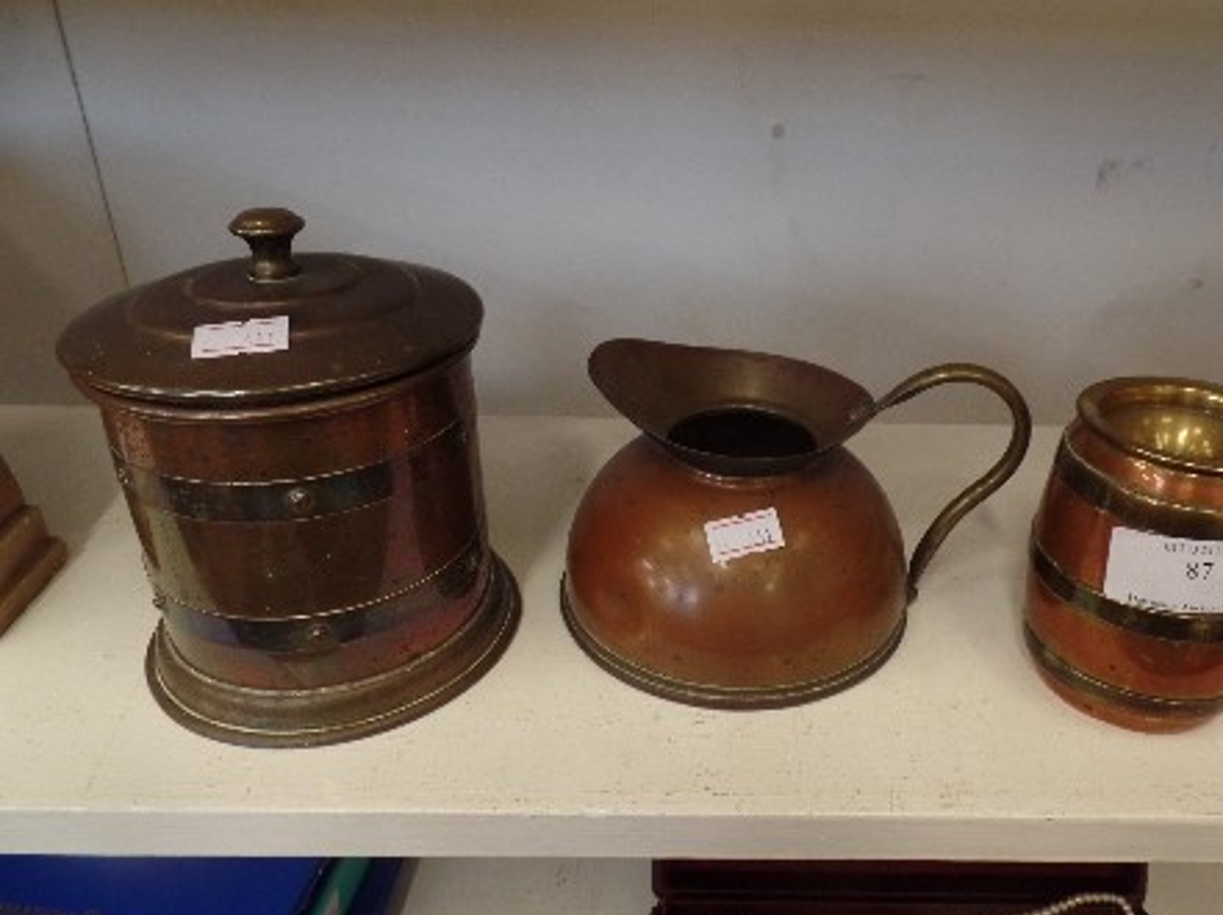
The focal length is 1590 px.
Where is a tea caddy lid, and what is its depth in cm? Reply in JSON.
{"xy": [270, 325], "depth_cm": 45.1}
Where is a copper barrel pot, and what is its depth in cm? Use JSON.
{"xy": [303, 486], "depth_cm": 45.3}
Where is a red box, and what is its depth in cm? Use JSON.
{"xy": [863, 905], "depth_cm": 60.8}
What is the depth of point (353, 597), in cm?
47.5
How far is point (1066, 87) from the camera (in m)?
0.62
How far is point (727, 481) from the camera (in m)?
0.48
